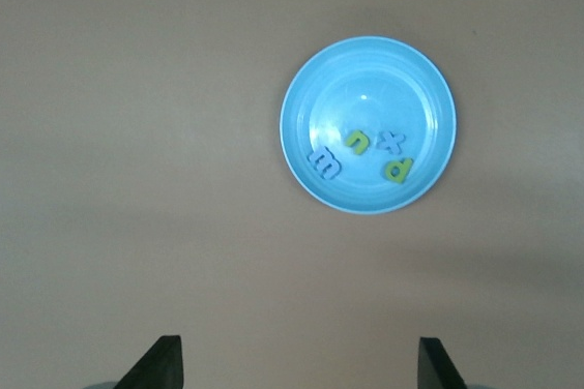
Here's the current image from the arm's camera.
**Determine the physical width of the blue plate at (369, 110). In centimeters, please. Tell me briefly.**
Something like 19.7 centimeters.

